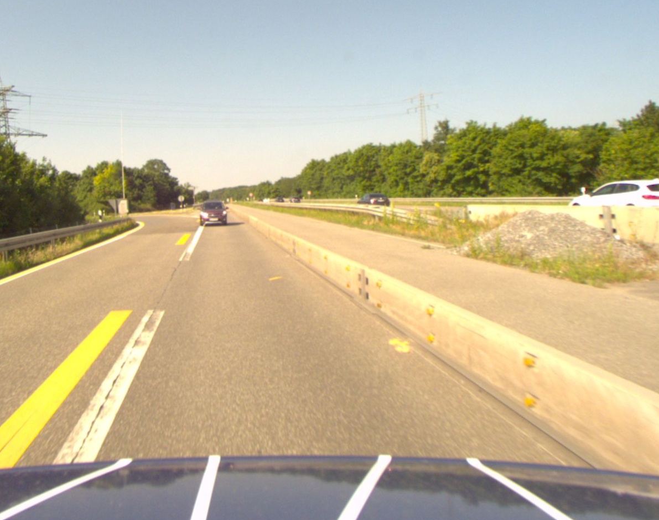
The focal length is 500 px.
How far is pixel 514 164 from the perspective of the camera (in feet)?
155

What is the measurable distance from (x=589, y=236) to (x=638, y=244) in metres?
1.89

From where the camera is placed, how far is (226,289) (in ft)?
30.0

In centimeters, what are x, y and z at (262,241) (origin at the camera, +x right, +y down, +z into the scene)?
(-267, -70, 1894)

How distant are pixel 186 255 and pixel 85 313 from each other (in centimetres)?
769

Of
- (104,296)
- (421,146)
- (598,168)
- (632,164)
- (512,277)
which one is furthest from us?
(421,146)

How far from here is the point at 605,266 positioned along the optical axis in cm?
1031

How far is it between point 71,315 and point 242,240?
12.6m

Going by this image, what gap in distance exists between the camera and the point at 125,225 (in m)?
29.1

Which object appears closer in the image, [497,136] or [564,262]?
[564,262]

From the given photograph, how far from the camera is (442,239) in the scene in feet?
54.7

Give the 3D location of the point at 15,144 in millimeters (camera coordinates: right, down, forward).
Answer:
(-17589, -6329, 24654)

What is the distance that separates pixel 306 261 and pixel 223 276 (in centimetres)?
187

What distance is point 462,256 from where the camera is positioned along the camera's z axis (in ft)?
43.4

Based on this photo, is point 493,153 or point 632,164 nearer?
point 632,164

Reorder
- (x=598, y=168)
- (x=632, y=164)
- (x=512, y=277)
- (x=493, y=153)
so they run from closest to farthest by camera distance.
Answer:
1. (x=512, y=277)
2. (x=632, y=164)
3. (x=598, y=168)
4. (x=493, y=153)

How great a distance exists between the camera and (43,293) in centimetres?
877

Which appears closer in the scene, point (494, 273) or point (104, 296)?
point (104, 296)

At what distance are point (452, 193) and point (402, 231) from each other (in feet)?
141

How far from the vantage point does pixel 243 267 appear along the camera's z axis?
466 inches

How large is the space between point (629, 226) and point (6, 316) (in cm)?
1325

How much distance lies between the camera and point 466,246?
1442cm

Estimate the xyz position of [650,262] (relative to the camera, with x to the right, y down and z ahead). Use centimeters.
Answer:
(566, -4, 1096)
